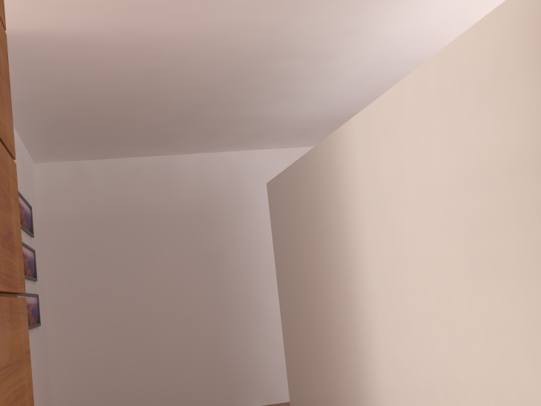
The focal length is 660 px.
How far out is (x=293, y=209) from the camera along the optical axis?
4.56 meters

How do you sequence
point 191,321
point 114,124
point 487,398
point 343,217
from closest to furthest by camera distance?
point 487,398 < point 343,217 < point 114,124 < point 191,321

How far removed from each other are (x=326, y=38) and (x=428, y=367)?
1854 mm

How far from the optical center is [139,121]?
4867 millimetres

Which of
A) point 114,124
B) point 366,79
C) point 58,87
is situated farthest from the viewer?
point 114,124

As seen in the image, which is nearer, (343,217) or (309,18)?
(309,18)

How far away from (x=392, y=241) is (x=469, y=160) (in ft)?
2.48

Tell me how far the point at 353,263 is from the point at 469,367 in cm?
114

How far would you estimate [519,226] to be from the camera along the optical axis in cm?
212

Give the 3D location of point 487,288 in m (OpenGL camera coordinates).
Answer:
(0.75, -0.30, -2.31)

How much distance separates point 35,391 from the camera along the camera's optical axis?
176 inches

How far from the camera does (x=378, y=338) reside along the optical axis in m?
3.27

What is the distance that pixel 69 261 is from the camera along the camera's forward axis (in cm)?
579

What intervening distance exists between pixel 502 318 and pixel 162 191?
4.27 metres

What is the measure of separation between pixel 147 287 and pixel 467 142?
4101mm

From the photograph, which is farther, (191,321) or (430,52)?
(191,321)

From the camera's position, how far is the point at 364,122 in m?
3.26

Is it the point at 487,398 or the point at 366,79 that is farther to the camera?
the point at 366,79

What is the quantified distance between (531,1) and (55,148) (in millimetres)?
4220

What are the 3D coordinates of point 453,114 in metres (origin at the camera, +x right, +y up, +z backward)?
(0.67, 0.32, -2.47)

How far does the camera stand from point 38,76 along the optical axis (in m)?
3.69

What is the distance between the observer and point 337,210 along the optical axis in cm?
372

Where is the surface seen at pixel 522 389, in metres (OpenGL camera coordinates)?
(0.82, -0.61, -2.16)
